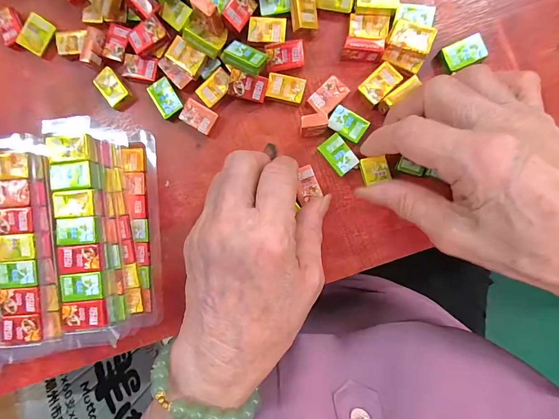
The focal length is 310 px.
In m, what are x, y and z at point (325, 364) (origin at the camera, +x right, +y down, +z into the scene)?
(0.033, 0.114, 0.234)

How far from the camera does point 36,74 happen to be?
0.744 feet

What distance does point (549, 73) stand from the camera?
218 millimetres

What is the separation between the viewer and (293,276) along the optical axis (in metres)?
0.165

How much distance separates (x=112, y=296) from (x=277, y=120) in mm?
161

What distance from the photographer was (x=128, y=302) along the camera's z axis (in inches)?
8.16

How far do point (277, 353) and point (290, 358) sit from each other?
7.4cm

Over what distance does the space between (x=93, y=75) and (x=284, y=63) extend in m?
0.140

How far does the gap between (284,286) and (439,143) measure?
103mm

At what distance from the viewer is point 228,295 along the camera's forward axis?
0.519ft

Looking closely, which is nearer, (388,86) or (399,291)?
(388,86)

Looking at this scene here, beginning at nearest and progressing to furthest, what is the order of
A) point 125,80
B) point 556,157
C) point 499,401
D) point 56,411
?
point 556,157
point 499,401
point 125,80
point 56,411

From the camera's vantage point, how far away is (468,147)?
0.493ft

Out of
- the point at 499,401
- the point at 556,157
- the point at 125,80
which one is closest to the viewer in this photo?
the point at 556,157

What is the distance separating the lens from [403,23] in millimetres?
205

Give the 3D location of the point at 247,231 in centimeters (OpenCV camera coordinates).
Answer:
(-1.6, 1.1, 15.4)

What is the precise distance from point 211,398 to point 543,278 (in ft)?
0.566

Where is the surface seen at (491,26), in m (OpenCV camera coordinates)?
(0.142, -0.123, 0.223)

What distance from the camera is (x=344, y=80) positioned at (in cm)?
22.1

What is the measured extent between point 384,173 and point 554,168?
0.084 meters

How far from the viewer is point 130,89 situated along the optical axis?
0.722 feet

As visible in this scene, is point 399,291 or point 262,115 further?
point 399,291

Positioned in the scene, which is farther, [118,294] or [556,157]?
[118,294]
